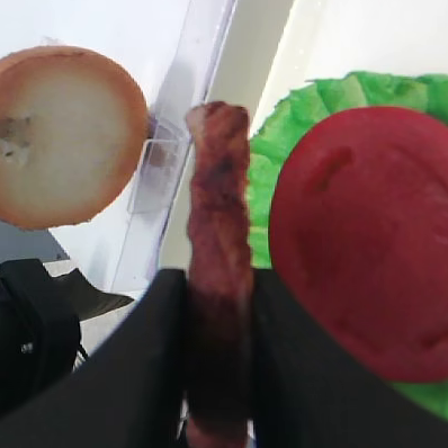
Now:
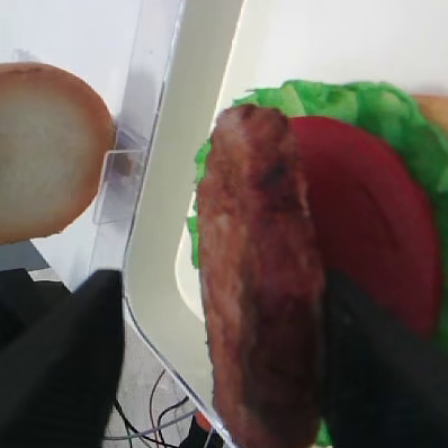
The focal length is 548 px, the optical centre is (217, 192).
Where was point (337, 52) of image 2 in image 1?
[398, 46]
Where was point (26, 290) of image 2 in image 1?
[40, 282]
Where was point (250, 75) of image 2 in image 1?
[301, 67]
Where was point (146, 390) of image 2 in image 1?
hidden
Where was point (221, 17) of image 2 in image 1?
[274, 8]
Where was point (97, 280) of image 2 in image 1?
on the gripper
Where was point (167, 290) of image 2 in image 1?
hidden
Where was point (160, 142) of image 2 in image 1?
hidden
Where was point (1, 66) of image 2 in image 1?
[45, 49]
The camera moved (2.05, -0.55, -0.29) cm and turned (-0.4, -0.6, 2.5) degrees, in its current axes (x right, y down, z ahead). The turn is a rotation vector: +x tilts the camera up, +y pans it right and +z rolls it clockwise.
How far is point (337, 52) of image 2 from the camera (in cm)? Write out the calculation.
In image 1: (398, 46)
Lens distortion: small
Without the rotation = (398, 46) rotated by (0.4, 0.6, -2.5) degrees = (398, 33)
Disparity in x = 398 - 337 = 61 px
Pixels from centre = 398 - 217 = 181 px
Depth = (focal length × move right - pixels from centre × move ahead) / disparity = (548 × 2.05 - 181 × (-0.29)) / 61 = (1123.4 - (-52.49)) / 61 = 1175.89 / 61 = 19.3 cm
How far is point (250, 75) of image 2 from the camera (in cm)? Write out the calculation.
In image 1: (301, 67)
Lens distortion: small
Without the rotation = (301, 67) rotated by (0.4, 0.6, -2.5) degrees = (301, 59)
Disparity in x = 301 - 250 = 51 px
Pixels from centre = 301 - 217 = 84 px
Depth = (focal length × move right - pixels from centre × move ahead) / disparity = (548 × 2.05 - 84 × (-0.29)) / 51 = (1123.4 - (-24.36)) / 51 = 1147.76 / 51 = 22.5 cm
